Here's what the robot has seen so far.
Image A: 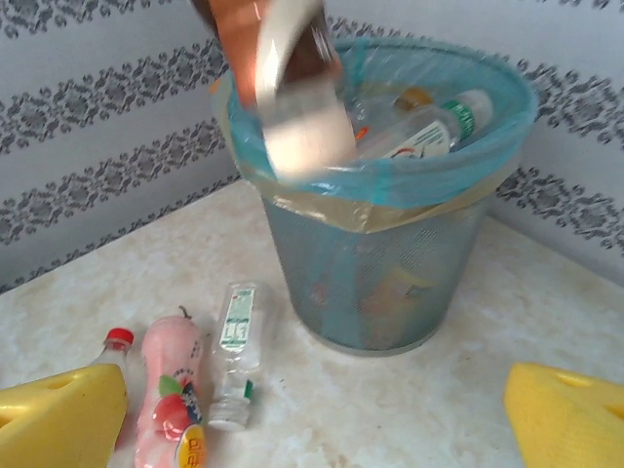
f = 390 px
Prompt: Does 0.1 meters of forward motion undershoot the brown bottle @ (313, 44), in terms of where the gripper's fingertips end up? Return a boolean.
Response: false

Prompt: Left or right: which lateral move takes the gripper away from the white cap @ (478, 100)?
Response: left

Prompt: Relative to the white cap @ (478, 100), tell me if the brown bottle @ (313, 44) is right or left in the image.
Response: left

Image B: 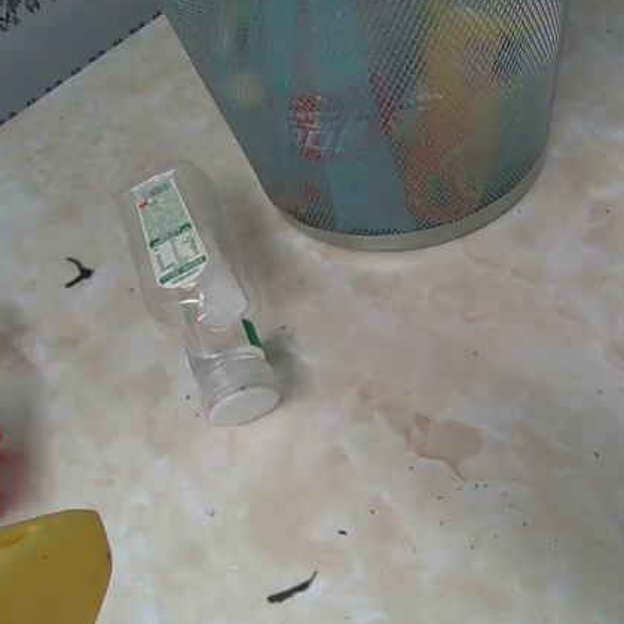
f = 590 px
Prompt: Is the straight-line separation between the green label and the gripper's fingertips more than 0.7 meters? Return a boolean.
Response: false

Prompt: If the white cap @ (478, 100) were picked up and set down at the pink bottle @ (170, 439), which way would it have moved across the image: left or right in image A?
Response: left

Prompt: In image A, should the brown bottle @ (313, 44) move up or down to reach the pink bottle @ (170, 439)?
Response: down

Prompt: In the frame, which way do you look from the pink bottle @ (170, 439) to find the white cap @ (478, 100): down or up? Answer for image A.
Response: up

